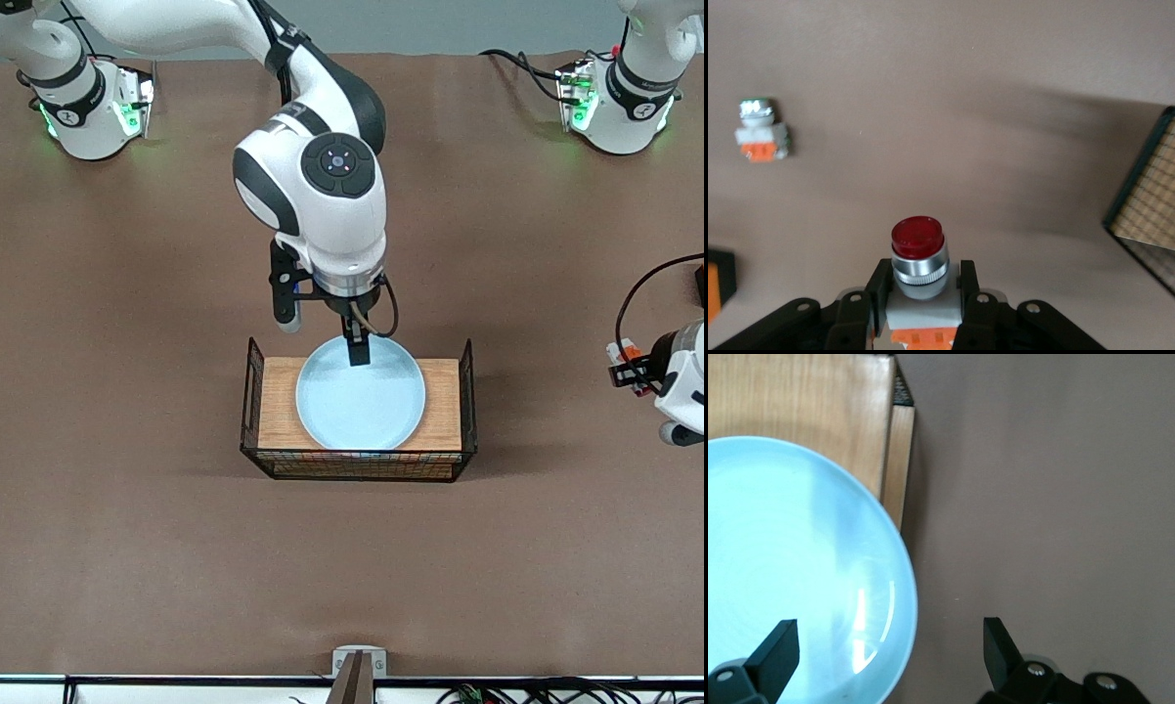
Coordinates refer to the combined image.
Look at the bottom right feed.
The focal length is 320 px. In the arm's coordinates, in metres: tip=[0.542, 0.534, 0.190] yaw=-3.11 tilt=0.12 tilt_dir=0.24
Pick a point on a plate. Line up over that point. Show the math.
Plate: at (770, 565)
Spot straight below the gripper: (895, 611)
Gap right in the picture ≈ -0.071 m
Gap up in the picture ≈ 0.025 m
Picture right, in the arm's axes = (cos(yaw), sin(yaw)) = (cos(-3.11), sin(-3.11)) = (-1.000, -0.032)
Picture up, in the arm's axes = (-sin(yaw), cos(yaw)) = (0.032, -1.000)
Move = gap right · picture right + gap up · picture up = -0.071 · (-1.000, -0.032) + 0.025 · (0.032, -1.000) = (0.072, -0.023) m
Goal = tip + move = (0.542, 0.534) + (0.072, -0.023) = (0.614, 0.511) m
Length of the move = √(0.072² + (-0.023)²) = 0.076 m
Lined up already (within 0.02 m)? 0.076 ≥ 0.02, so no
